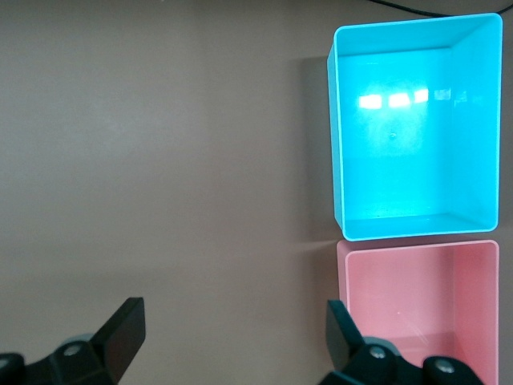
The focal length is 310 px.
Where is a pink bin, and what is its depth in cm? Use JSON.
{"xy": [426, 298], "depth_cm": 59.5}
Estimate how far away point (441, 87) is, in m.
0.55
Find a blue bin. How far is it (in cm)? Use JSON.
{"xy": [415, 84], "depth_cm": 55.3}
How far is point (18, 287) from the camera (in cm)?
60.9
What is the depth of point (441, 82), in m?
0.55
